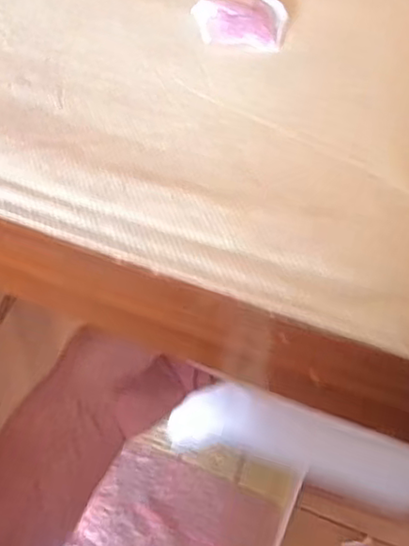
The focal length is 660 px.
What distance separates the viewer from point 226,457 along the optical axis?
2.521 ft

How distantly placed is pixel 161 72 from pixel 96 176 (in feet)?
0.229

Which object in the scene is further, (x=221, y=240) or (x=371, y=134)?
(x=371, y=134)

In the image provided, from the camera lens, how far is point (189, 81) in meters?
0.269

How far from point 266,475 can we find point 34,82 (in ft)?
1.971

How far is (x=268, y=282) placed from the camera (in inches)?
8.06

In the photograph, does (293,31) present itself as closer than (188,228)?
No

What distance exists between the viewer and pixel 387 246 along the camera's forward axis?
21.4 centimetres

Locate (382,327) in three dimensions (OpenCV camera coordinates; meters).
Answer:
(0.052, 0.016, 0.195)

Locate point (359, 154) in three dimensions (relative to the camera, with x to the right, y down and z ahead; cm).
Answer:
(5.9, -4.5, 24.2)

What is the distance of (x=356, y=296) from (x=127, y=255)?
0.239ft

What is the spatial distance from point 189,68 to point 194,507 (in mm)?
568

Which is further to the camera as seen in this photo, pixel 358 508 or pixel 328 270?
pixel 358 508

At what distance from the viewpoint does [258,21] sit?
0.940 ft

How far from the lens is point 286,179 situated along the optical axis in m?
0.234

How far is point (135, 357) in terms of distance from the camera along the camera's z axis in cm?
38.3

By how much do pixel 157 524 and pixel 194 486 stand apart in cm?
5.6

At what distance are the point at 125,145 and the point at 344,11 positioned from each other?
0.462 ft

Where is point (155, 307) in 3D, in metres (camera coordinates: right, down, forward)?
(-0.017, 0.012, 0.238)

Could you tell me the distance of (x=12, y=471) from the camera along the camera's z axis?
0.361 metres

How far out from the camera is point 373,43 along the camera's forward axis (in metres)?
0.287

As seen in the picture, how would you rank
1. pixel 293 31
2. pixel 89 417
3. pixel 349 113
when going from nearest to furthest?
pixel 349 113 → pixel 293 31 → pixel 89 417

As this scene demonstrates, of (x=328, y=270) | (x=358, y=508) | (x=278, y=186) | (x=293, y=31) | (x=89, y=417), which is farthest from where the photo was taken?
(x=358, y=508)
